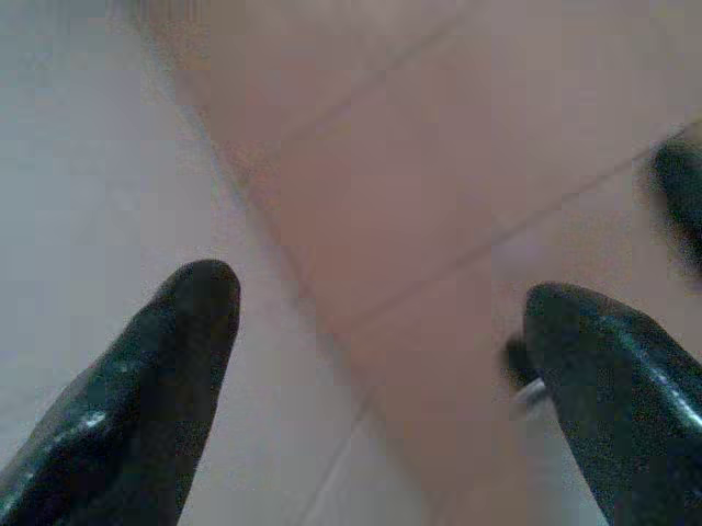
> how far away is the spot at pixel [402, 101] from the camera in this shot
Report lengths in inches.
25.0
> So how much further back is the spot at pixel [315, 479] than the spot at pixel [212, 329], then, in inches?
16.3
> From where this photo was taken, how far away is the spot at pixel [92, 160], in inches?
16.9
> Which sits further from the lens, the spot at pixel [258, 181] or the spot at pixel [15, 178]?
spot at pixel [258, 181]
